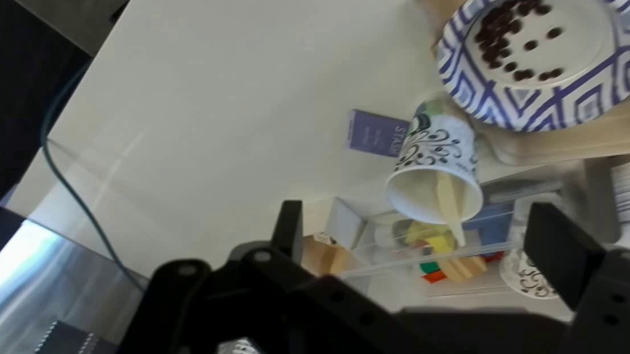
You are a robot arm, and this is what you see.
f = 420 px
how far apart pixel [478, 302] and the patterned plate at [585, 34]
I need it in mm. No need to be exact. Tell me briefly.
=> Best guess: 430 mm.
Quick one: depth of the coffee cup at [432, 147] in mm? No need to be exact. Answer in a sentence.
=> That's 363 mm.
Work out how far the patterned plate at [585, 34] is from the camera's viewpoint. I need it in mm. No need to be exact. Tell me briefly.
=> About 309 mm from the camera.
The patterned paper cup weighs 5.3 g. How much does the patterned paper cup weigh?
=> The patterned paper cup weighs 5.3 g.
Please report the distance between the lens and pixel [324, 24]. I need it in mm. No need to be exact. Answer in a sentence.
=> It's roughly 395 mm from the lens.
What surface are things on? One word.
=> Table
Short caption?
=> Robot gripper above a cluttered white table
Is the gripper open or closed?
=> It's open
